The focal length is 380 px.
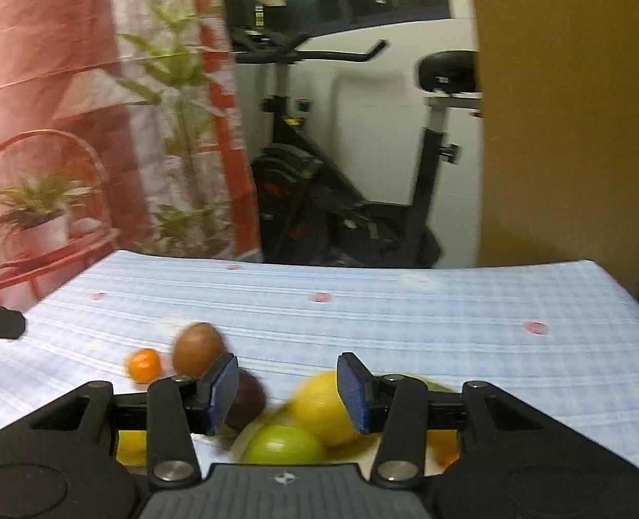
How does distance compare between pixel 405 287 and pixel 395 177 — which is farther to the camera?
pixel 395 177

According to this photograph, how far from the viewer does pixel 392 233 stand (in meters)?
1.153

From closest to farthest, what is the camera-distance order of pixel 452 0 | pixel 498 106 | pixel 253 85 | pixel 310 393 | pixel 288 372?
pixel 310 393, pixel 288 372, pixel 498 106, pixel 452 0, pixel 253 85

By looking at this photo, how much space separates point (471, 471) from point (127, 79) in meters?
1.161

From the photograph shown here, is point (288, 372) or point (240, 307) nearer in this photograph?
point (288, 372)

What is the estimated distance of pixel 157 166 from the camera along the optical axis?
105.4 centimetres

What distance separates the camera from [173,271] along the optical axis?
598 millimetres

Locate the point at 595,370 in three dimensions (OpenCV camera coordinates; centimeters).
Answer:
(27.6, 10.6, 29.4)

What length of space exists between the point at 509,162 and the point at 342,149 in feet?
3.337

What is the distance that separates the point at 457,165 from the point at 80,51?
1.207 metres

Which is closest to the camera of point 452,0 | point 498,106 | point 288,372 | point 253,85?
point 288,372

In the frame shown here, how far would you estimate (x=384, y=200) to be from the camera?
4.761 feet

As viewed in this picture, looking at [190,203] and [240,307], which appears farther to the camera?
[190,203]

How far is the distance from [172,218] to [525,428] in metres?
1.186

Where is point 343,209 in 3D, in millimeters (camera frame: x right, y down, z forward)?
(62, -126, 970)

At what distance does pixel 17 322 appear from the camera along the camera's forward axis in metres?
0.180

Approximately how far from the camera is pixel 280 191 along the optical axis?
135.8 centimetres

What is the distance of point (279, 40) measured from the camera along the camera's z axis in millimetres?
1225

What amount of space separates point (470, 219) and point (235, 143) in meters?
0.841

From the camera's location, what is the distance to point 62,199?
2.792ft

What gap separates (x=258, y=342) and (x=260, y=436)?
0.177 m

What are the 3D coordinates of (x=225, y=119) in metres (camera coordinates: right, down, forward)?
(-0.306, -0.468, 1.186)

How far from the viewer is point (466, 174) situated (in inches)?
47.07
